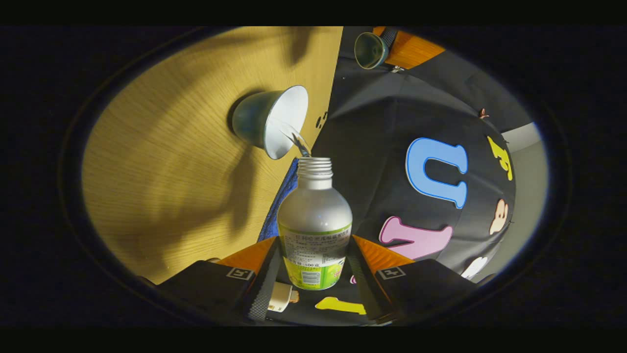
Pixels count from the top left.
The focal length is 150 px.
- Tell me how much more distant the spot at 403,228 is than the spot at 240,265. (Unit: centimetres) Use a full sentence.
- The distance from the camera to the spot at 403,228 minus the distance to the spot at 240,265 comes out to 34.9 cm.
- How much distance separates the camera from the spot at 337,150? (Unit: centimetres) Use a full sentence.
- The range from the camera to the spot at 337,150 is 56.0 cm.
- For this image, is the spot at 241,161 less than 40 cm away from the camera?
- Yes
